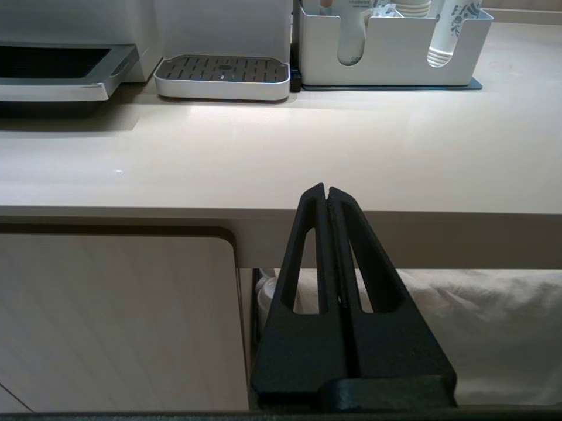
What is the distance between the camera and the surface at (56, 286)? Roughly 45.6 cm.
hey which is further back, the surface at (38, 141) or the surface at (527, 223) The surface at (38, 141).
What distance separates the surface at (38, 141) from the surface at (52, 330)? Roughly 25.5 cm.
Report the depth value at the surface at (139, 135). Roughly 47.3 cm.
